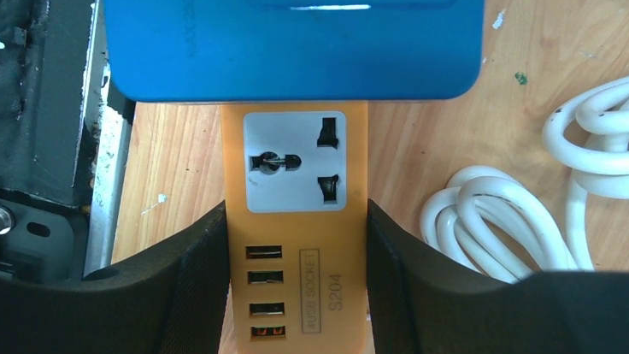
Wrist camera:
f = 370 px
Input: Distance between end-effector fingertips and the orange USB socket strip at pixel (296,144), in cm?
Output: 3.9 centimeters away.
